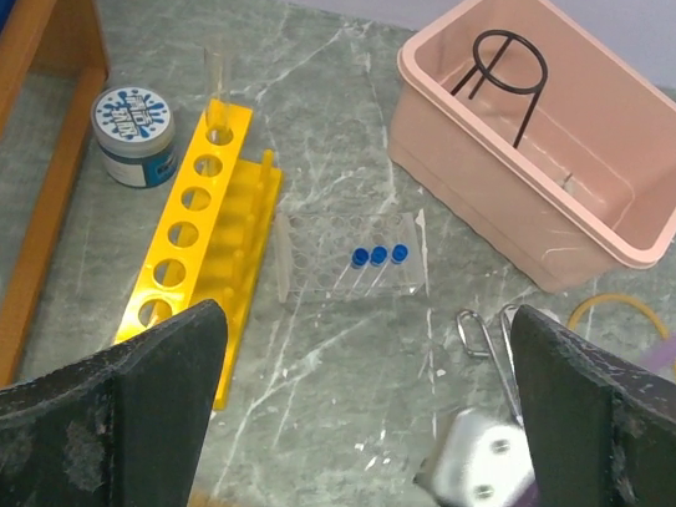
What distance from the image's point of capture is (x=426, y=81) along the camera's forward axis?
0.456 m

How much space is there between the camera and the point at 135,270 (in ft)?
1.592

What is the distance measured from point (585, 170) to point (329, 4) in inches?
14.83

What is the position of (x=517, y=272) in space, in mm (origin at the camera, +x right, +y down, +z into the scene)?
(194, 20, 564)

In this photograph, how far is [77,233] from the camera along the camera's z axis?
0.491 m

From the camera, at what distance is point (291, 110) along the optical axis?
0.595 metres

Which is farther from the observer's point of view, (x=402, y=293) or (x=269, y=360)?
(x=402, y=293)

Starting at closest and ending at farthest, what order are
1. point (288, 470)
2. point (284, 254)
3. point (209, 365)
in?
1. point (209, 365)
2. point (288, 470)
3. point (284, 254)

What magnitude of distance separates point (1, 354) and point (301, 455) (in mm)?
237

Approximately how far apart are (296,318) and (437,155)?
0.205 meters

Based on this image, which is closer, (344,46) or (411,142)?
(411,142)

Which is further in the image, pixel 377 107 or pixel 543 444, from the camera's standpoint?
pixel 377 107

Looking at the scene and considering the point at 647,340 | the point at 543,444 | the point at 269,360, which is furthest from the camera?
the point at 647,340

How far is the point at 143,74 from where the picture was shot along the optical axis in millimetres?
575

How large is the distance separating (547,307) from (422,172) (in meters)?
0.195

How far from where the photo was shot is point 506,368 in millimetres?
515

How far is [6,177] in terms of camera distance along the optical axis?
497 mm

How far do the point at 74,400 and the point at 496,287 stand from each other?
511 millimetres

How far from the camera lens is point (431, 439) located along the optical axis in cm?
47.2

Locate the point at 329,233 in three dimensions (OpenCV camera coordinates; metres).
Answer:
(-0.007, -0.020, 0.536)

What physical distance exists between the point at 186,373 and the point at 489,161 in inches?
15.54

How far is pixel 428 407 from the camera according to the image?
1.585 feet

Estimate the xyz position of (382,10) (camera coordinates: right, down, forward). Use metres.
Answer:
(0.058, -0.307, 0.673)
